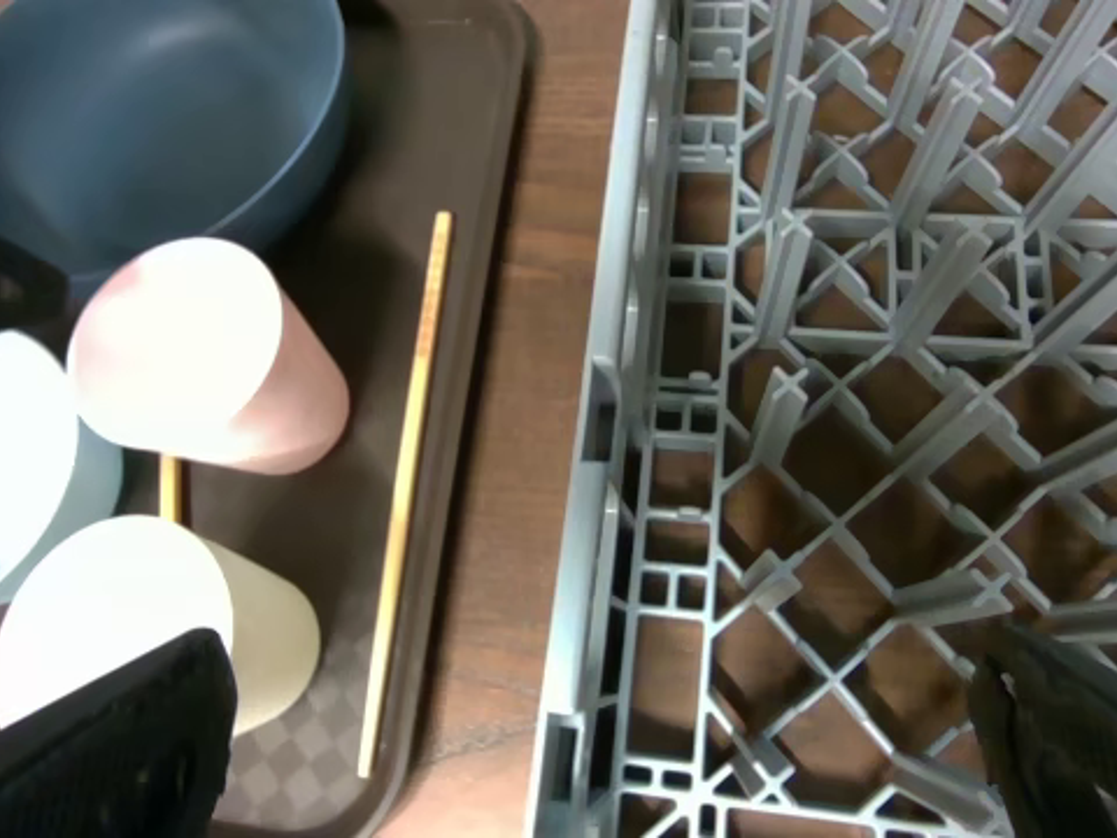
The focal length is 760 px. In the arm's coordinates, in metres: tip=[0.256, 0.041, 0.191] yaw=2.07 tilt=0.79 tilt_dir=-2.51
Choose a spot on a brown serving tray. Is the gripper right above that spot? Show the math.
Brown serving tray: at (438, 50)
Going straight down, the gripper lands at: (656, 694)
Gap right in the image ≈ -0.105 m
Gap up in the image ≈ 0.311 m
Image right, in the arm's axes = (cos(yaw), sin(yaw)) = (cos(2.07), sin(2.07)) = (-0.479, 0.878)
Image up, in the arm's axes = (-sin(yaw), cos(yaw)) = (-0.878, -0.479)
Move = gap right × image right + gap up × image up = -0.105 × (-0.479, 0.878) + 0.311 × (-0.878, -0.479) = (-0.223, -0.241) m
Goal = tip + move = (0.256, 0.041) + (-0.223, -0.241) = (0.033, -0.200) m
Distance to move = √((-0.223)² + (-0.241)²) = 0.328 m
Lined up (within 0.02 m)? 0.328 ≥ 0.02, so no
